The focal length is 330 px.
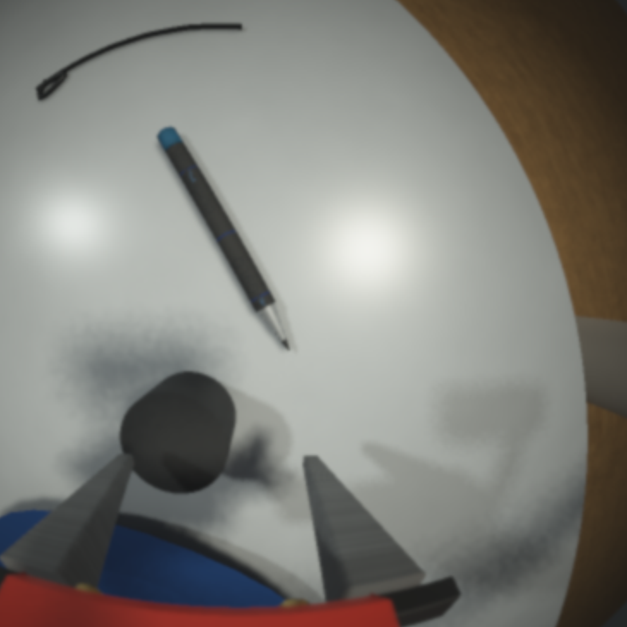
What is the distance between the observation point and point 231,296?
0.133 m

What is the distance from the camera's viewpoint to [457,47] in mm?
817

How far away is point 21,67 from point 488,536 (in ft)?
1.412

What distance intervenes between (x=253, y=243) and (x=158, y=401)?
7.4cm

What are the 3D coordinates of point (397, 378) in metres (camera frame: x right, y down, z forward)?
(0.039, 0.029, 0.145)

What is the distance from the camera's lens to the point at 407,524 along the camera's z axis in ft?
0.494

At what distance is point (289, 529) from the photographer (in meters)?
0.141

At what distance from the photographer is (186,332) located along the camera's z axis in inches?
5.14

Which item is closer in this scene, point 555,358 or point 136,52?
point 136,52

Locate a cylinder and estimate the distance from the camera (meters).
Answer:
(181,433), 0.099 meters

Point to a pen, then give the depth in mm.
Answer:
(222,231), 123 mm

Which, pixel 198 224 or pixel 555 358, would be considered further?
pixel 555 358

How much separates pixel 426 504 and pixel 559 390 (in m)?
0.107

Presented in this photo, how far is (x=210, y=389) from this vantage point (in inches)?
4.65

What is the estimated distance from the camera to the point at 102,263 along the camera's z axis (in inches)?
4.87

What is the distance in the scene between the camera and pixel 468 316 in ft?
0.489

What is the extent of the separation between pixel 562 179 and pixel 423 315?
1232mm

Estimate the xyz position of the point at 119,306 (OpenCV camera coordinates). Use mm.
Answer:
(-84, -5, 126)
